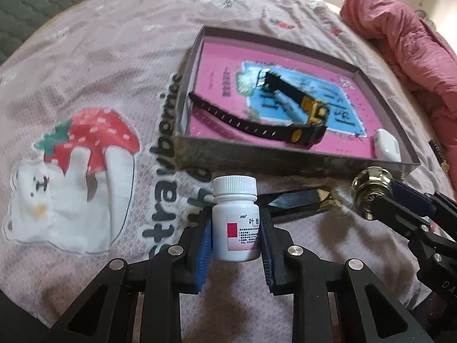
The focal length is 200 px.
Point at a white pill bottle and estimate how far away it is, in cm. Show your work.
Location: (234, 194)
Edge pixels: (212, 218), (259, 218)
Size in pixels = 259 - 212 = 47 px
True size ≈ 2.5 cm
Distance = focal length · true size / size in pixels = 200 · 2.5 / 47 = 10.6 cm
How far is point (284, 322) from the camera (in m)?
0.109
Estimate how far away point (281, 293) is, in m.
0.067
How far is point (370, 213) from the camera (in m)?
0.130
